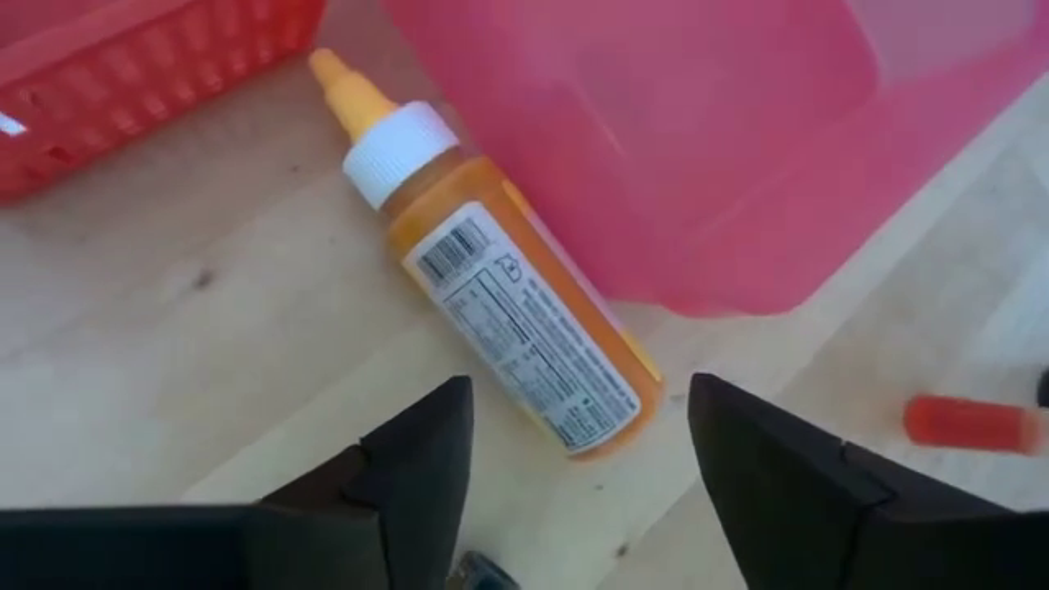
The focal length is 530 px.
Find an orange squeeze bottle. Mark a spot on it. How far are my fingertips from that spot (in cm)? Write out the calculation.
Where the fingertips would meet: pixel (578, 393), depth ~ 11.0 cm
Orange squeeze bottle: pixel (492, 295), depth ~ 12.4 cm
Ahead = object depth - fingertip depth = 12.4 - 11.0 = 1.4 cm
Right of the fingertips ~ -1.9 cm
Down from the fingertips ~ -2.0 cm
Distance = sqrt(ahead**2 + right**2 + down**2) = sqrt(1.4**2 + (-1.9)**2 + (-2.0)**2) = 3.1 cm
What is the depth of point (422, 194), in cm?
12.6
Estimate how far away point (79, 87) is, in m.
0.090
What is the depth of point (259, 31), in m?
0.113
